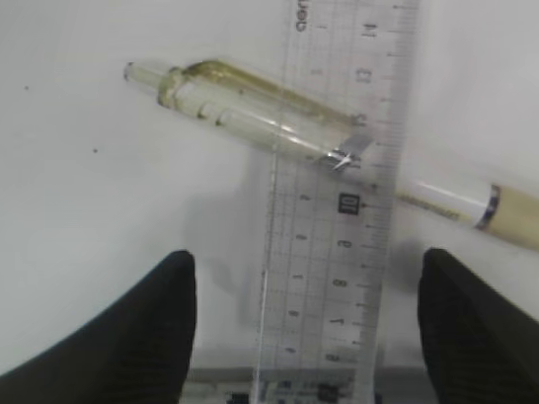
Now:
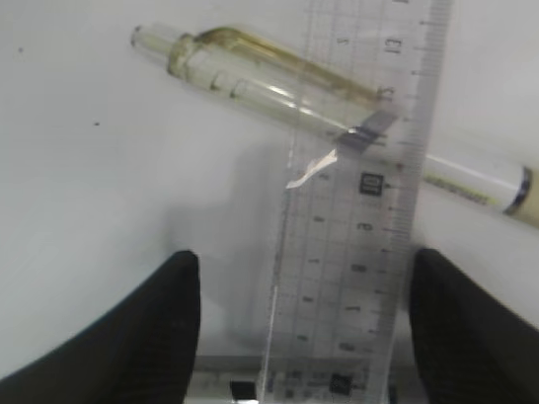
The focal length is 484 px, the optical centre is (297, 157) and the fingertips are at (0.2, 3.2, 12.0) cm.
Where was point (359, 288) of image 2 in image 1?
[341, 302]
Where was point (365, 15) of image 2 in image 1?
[336, 48]
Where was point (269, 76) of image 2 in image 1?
[251, 105]
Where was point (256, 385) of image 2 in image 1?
[249, 396]
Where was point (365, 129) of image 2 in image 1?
[342, 153]
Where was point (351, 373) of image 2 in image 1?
[338, 383]
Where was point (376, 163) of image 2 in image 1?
[353, 184]
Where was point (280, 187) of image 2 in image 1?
[265, 207]
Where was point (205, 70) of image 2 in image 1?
[193, 100]
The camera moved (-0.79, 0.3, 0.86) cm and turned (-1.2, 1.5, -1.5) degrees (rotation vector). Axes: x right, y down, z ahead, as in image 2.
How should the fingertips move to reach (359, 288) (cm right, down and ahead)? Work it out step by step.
Match in image 1: (341, 302)
Lens distortion: small
With the camera's turn undone = (341, 302) rotated by (1.2, -1.5, 1.5) degrees = (324, 292)
Disparity in x = 324 - 359 = -35 px
Pixels from centre = 324 - 297 = 27 px
Depth = (focal length * move right - pixels from centre * move ahead) / disparity = (484 * (-0.79) - 27 * 0.86) / (-35) = (-382.36 - 23.22) / (-35) = -405.58 / (-35) = 11.6 cm
Right of the camera = (x - centre x) * depth / focal length = (359 - 297) * 11.6 / 484 = 1.5 cm
Down from the camera = (y - centre y) * depth / focal length = (288 - 157) * 11.6 / 484 = 3.1 cm
From the fingertips = (right, down, depth) - fingertips = (1.5, 3.1, 11.6) - (0.2, 3.2, 12.0) = (1.3, -0.1, -0.4) cm
Between the fingers? yes
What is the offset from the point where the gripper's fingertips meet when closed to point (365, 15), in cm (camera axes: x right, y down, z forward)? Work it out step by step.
Match in image 1: (336, 48)
Lens distortion: small
With the camera's turn undone = (336, 48) rotated by (1.2, -1.5, 1.5) degrees = (326, 38)
Disparity in x = 326 - 365 = -39 px
Pixels from centre = 326 - 297 = 29 px
Depth = (focal length * move right - pixels from centre * move ahead) / disparity = (484 * (-0.79) - 29 * 0.86) / (-39) = (-382.36 - 24.94) / (-39) = -407.3 / (-39) = 10.4 cm
Right of the camera = (x - centre x) * depth / focal length = (365 - 297) * 10.4 / 484 = 1.5 cm
Down from the camera = (y - centre y) * depth / focal length = (15 - 157) * 10.4 / 484 = -3.1 cm
From the fingertips = (right, down, depth) - fingertips = (1.5, -3.1, 10.4) - (0.2, 3.2, 12.0) = (1.3, -6.3, -1.6) cm
Between the fingers? no
